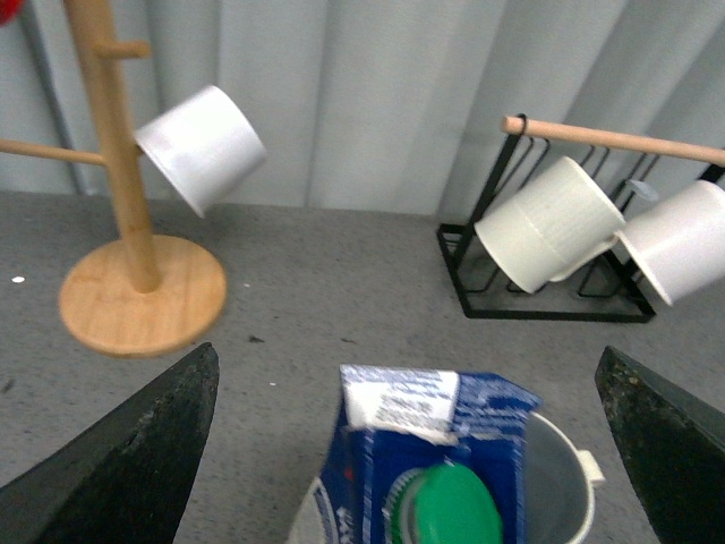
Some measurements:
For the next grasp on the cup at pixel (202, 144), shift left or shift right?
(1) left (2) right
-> 1
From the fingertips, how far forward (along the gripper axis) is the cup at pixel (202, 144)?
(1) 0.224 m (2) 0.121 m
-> 1
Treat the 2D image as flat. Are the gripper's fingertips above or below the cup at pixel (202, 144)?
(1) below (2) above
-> 1
